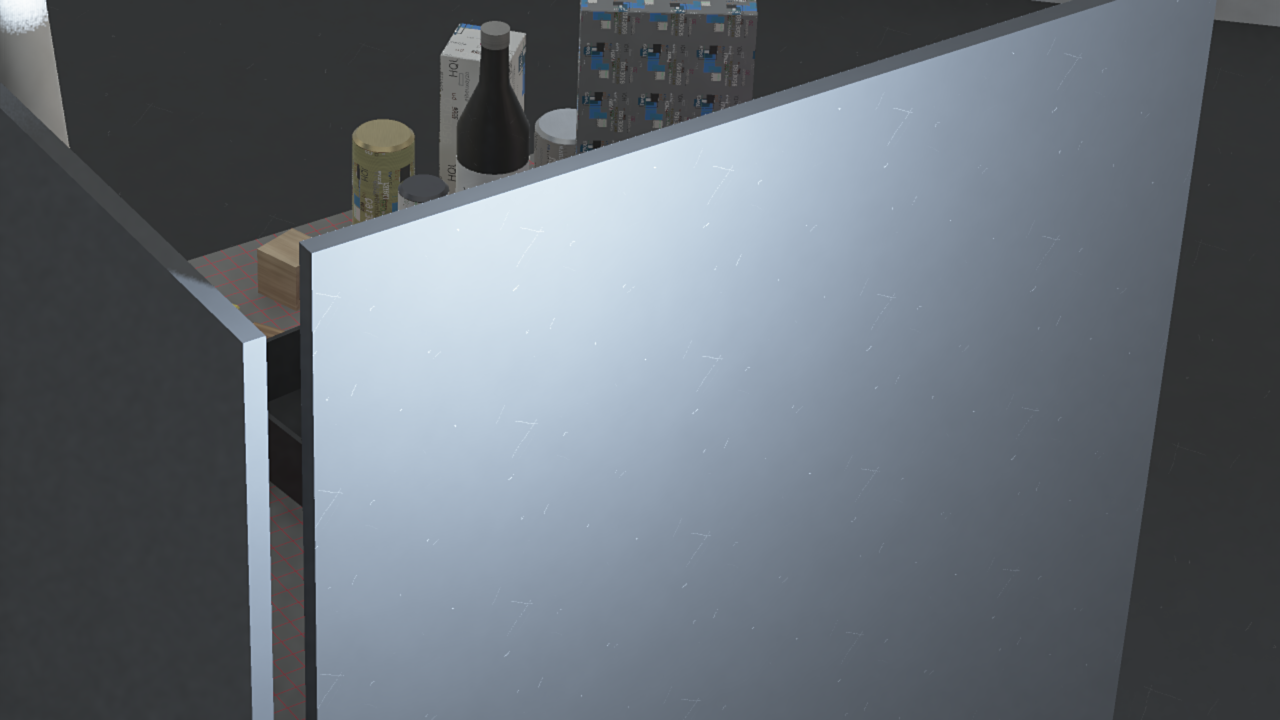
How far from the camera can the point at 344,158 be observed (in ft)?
18.82

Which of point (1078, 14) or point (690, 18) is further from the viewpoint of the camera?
point (690, 18)

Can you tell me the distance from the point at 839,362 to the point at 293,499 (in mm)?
596

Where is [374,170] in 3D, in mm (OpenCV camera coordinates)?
(-281, -201, 3874)

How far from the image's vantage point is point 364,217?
3912mm

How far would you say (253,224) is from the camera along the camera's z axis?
5.56m

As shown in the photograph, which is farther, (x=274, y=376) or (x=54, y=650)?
(x=274, y=376)

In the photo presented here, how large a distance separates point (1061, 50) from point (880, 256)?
0.797 ft

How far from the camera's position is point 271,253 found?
149.78 inches

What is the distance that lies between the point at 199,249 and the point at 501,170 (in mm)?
1808

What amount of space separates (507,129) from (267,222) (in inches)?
73.66

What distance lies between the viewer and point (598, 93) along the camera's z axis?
12.335 feet

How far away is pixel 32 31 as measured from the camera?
3334mm

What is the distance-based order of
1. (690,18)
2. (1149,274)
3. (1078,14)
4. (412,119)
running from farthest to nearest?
(412,119), (690,18), (1149,274), (1078,14)

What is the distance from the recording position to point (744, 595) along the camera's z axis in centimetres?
334.9

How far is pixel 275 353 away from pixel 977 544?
72.4 cm

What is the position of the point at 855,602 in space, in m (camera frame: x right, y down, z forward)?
(0.203, 0.229, 3.448)

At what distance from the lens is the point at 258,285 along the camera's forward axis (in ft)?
12.58

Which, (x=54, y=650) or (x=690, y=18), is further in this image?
(x=690, y=18)

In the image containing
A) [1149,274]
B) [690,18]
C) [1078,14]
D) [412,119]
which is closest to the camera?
[1078,14]

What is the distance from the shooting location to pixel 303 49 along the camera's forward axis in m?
6.02

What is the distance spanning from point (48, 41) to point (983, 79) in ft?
2.82

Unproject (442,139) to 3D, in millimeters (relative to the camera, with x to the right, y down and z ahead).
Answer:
(-213, -237, 3933)
